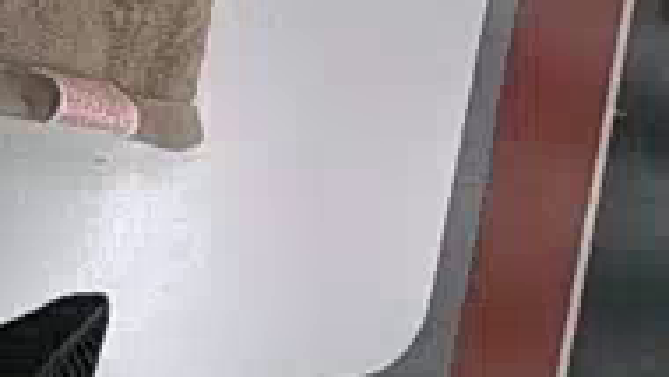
Prompt: Say the depth of point (639,315). Use a full sentence.
Response: The distance from the camera to point (639,315) is 3.6 meters.

Prompt: Which one is less deep in the scene, point (427,153) or the small label @ (89,103)? Use a full sentence.
Response: Weighing point (427,153) against the small label @ (89,103) for camera distance, the nearer is the small label @ (89,103).

Prompt: Distance, point (427,153) to the small label @ (89,103)? Use a full sentence.
Response: The direct distance between point (427,153) and the small label @ (89,103) works out to 0.2 meters.

Prompt: quick q: point (477,72) farther from cam than point (526,146)? Reply YES or NO.
Response: NO

Prompt: What's the depth to point (660,174)? Use a full sentence.
Response: The camera depth at point (660,174) is 3.5 meters.

